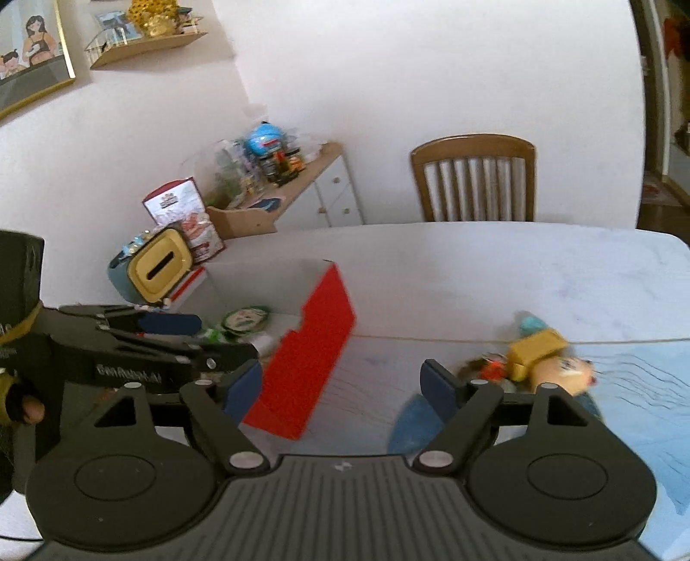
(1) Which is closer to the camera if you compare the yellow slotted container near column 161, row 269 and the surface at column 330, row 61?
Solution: The yellow slotted container near column 161, row 269
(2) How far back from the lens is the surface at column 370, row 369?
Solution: 40.2 centimeters
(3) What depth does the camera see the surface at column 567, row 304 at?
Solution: 36.9 centimeters
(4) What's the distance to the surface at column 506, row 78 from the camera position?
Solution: 81.8 centimeters
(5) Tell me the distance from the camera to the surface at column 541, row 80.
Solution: 76.7 centimeters
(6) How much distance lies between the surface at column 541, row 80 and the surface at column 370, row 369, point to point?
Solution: 109.7 centimeters
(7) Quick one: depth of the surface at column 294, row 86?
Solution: 109.2 centimeters
